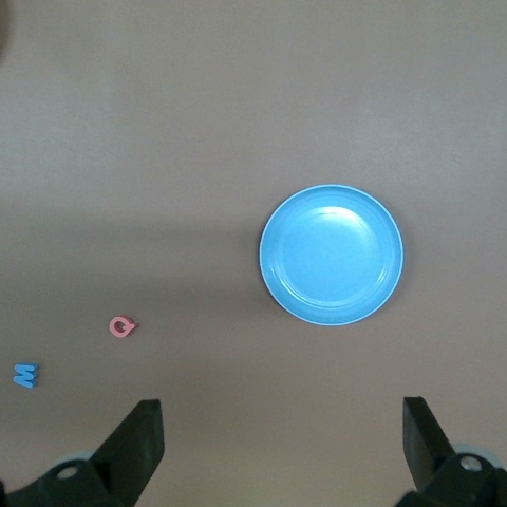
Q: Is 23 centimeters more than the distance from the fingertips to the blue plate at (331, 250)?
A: No
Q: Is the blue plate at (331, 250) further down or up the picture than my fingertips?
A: Up
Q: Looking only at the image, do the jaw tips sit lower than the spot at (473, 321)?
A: Yes
